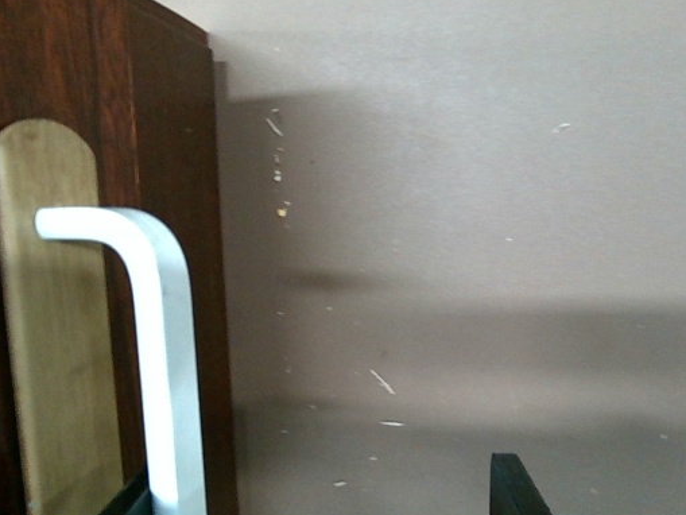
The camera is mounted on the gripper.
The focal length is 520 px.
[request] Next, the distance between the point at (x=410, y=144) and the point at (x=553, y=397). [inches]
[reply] 5.5
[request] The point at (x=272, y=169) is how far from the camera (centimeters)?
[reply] 27.5
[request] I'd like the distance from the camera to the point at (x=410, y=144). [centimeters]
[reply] 25.3
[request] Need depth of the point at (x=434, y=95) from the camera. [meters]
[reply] 0.247
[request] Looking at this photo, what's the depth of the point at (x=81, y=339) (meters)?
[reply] 0.143
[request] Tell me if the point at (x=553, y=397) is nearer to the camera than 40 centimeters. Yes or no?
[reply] yes
